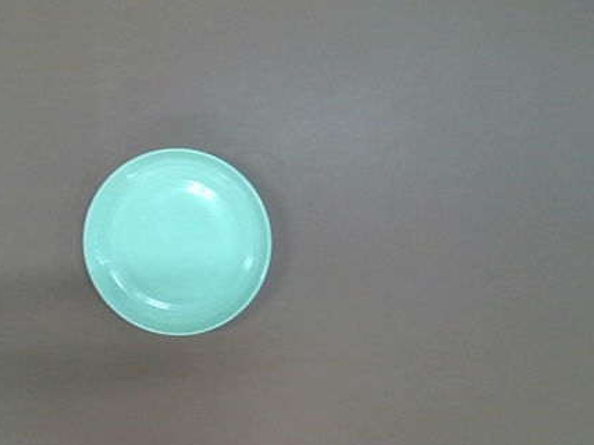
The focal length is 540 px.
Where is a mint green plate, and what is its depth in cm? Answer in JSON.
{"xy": [177, 241], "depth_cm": 59.1}
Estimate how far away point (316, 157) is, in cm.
57.6
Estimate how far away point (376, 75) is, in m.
0.561
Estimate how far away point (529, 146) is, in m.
0.570
